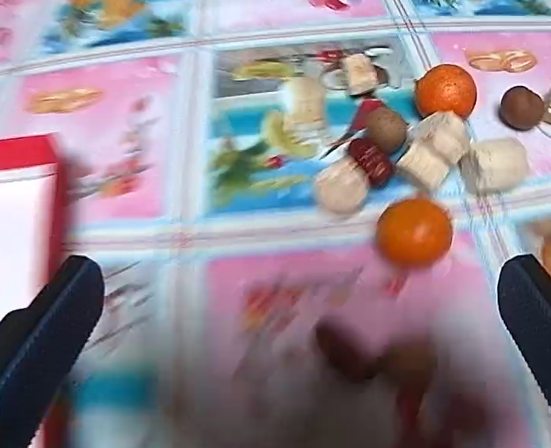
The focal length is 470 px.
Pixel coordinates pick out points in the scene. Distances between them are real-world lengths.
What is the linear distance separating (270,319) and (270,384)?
0.092 ft

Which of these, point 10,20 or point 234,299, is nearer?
point 234,299

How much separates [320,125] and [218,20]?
0.407 feet

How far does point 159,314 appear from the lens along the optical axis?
19.4 cm

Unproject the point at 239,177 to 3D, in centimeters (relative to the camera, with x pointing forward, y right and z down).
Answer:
(23.0, -1.8, -2.3)

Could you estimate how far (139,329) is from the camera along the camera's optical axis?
0.190 meters

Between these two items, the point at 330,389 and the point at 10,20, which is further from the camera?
the point at 10,20

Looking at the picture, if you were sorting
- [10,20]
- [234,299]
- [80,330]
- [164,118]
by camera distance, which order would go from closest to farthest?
[80,330]
[234,299]
[164,118]
[10,20]

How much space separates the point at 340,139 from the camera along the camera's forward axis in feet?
0.784

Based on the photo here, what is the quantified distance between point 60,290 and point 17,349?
0.021 meters

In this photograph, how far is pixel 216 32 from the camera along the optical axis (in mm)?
296

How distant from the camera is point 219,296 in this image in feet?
0.647

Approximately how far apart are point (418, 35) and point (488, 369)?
8.50 inches

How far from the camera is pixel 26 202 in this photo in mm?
222

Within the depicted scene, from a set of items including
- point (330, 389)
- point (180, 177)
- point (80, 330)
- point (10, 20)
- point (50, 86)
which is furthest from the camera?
point (10, 20)

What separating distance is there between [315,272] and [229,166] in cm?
7.3

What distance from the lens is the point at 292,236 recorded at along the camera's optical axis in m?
0.211

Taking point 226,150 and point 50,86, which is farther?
point 50,86

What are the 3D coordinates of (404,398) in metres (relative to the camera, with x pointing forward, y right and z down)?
(0.167, 0.048, 0.069)

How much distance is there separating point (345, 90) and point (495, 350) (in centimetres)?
16.4

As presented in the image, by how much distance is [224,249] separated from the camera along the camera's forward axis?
0.686 ft

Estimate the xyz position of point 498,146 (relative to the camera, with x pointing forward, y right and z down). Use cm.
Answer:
(19.9, 10.4, -3.3)

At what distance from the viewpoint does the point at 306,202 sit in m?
0.219
